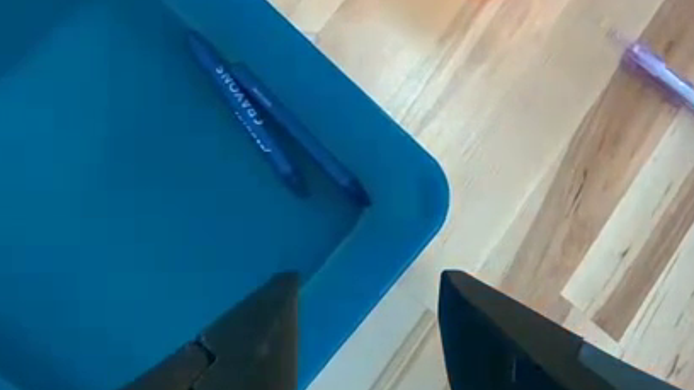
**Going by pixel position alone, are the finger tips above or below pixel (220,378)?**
above

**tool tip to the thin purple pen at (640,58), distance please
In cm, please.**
roughly 26.4 cm

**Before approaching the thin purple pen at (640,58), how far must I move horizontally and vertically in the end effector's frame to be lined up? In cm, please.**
15.8 cm to the right, 2.8 cm up

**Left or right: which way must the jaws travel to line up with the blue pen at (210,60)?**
left

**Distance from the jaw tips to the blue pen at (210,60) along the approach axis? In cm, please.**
roughly 15.8 cm

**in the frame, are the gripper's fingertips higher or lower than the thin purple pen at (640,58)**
lower

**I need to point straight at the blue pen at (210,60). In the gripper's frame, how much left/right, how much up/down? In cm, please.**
6.4 cm to the left, 3.1 cm up

